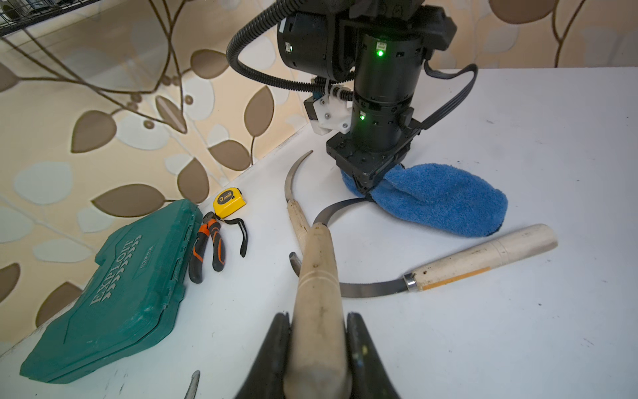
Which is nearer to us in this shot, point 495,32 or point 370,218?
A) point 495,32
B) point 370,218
B
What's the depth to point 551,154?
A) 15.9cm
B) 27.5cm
B
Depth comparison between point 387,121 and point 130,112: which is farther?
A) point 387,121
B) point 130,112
B
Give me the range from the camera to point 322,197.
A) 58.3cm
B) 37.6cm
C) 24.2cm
B
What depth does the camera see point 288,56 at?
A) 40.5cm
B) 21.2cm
B
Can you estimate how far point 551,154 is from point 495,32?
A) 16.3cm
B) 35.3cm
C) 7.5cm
B
